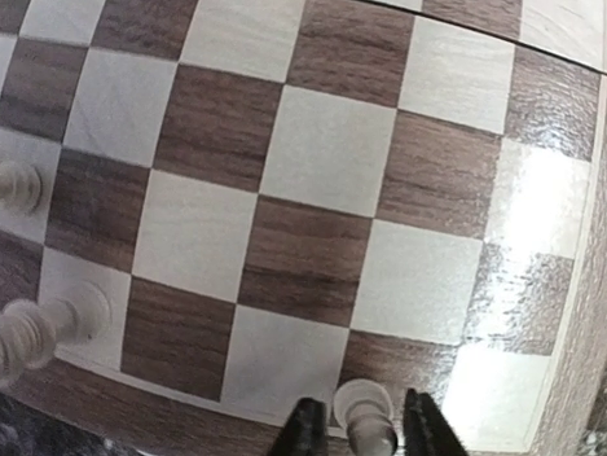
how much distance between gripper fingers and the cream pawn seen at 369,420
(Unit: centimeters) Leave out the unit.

0.4

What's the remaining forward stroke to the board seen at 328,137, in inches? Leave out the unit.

1.8

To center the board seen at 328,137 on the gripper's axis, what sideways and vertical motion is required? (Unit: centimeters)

left by 1.0, up by 5.0

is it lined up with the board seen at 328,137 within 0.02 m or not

No

